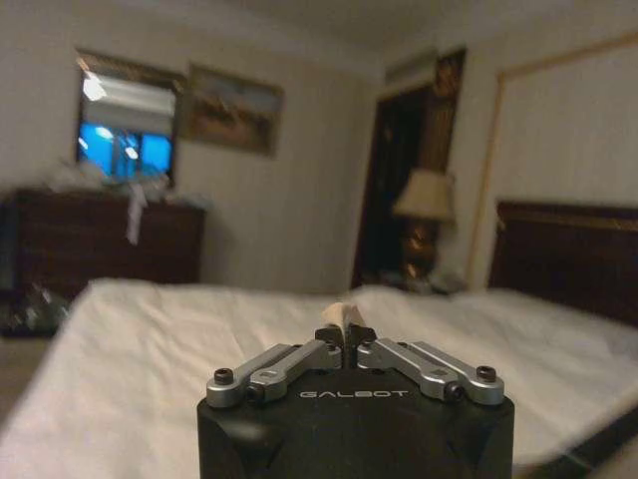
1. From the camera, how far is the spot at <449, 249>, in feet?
9.3 ft
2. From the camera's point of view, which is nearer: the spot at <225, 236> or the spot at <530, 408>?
the spot at <530, 408>
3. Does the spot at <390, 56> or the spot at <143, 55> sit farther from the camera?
the spot at <390, 56>
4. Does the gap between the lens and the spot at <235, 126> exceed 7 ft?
yep
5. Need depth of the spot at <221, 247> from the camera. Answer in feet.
11.6 ft
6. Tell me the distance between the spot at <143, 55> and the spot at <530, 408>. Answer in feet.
11.2 ft
